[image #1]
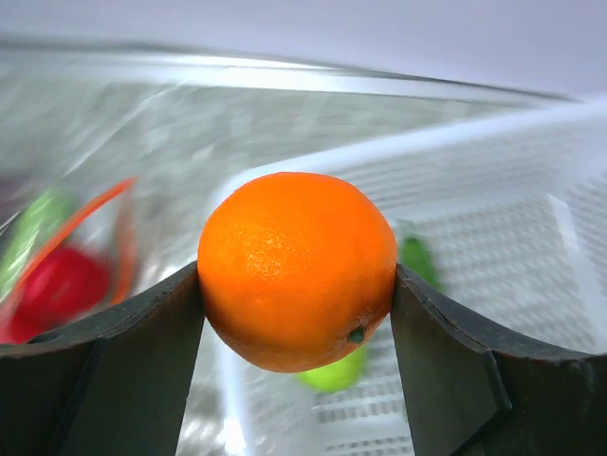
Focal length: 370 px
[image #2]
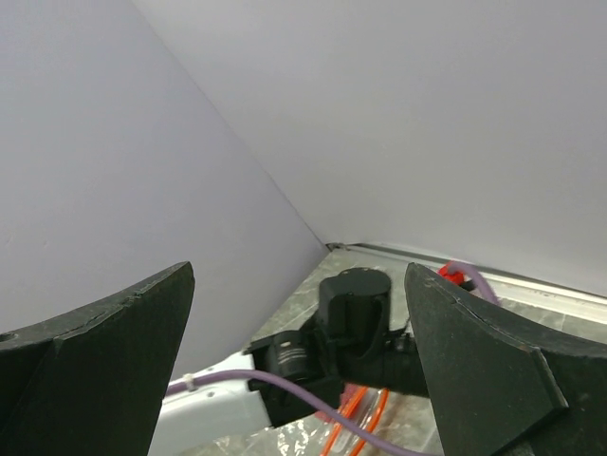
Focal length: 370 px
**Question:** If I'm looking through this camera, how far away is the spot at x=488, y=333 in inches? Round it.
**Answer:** The spot at x=488, y=333 sits about 3 in away.

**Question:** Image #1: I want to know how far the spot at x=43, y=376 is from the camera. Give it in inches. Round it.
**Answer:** 2 in from the camera.

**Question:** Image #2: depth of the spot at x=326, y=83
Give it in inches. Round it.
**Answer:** I'd estimate 21 in.

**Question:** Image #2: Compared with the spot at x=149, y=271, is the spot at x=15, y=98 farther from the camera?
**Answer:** no

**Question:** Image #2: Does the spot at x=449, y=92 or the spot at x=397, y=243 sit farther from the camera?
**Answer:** Probably the spot at x=397, y=243.

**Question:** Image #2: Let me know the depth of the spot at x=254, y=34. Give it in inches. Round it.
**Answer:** The camera is 22 in from the spot at x=254, y=34.

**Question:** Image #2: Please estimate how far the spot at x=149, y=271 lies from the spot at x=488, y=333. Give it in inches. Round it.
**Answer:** Approximately 30 in.

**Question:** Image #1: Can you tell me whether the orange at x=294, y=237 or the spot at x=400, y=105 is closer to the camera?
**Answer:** The orange at x=294, y=237 is nearer.

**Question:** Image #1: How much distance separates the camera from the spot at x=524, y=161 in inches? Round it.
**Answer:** 12 in, roughly.

